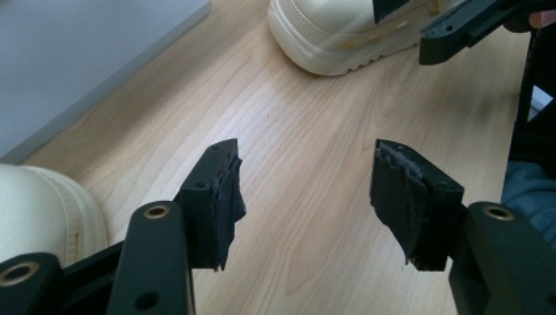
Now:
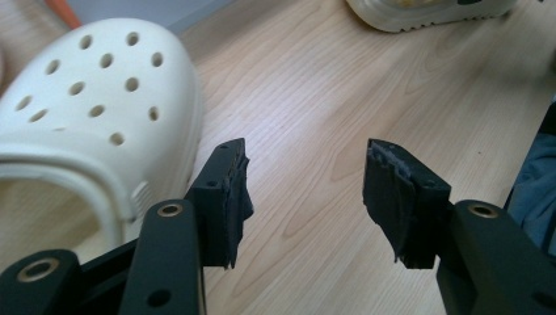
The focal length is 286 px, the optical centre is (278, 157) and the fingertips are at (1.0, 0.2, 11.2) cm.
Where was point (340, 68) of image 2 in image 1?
[283, 133]
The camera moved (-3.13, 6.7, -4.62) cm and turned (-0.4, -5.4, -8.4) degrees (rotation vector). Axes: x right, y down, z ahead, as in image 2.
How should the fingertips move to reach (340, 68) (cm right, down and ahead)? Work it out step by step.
Match in image 1: (283, 133)
Lens distortion: small
Corrected for the turn = (283, 133) rotated by (0.4, 5.4, 8.4) degrees = (314, 134)
Disparity in y = 134 - 68 = 66 px
Pixels from centre = 134 - 157 = -23 px
Depth = (focal length × move down - pixels from centre × move ahead) / disparity = (286 × 6.7 - (-23) × (-4.62)) / 66 = (1916.2 - 106.26) / 66 = 1809.94 / 66 = 27.4 cm
Right of the camera = (x - centre x) × depth / focal length = (340 - 278) × 27.4 / 286 = 5.9 cm
Down from the camera = (y - centre y) × depth / focal length = (68 - 157) × 27.4 / 286 = -8.5 cm
From the fingertips = (right, down, depth) - fingertips = (5.9, -8.5, 27.4) - (1.0, 0.2, 11.2) = (4.9, -8.7, 16.2) cm
Would the fingertips close on that exact spot? no
